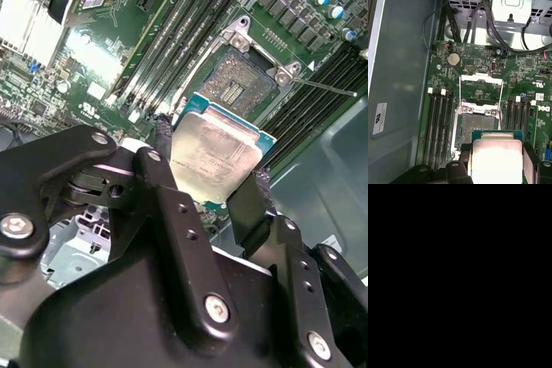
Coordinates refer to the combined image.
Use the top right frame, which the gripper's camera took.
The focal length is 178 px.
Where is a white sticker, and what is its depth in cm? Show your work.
Pixel: (379, 119)
Endpoints: (377, 133), (382, 103)
Size in the image = sqrt((382 - 377)^2 + (133 - 103)^2) = 30 px
Actual size ≈ 3.0 cm
Depth = focal length * actual size / size in the image = 178 * 3.0 / 30 = 17.8 cm
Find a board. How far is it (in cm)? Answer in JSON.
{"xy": [545, 72], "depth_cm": 28.4}
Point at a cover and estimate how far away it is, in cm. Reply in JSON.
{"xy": [480, 78], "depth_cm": 28.8}
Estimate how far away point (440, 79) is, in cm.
28.8
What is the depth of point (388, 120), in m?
0.189
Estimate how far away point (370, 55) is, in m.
0.140
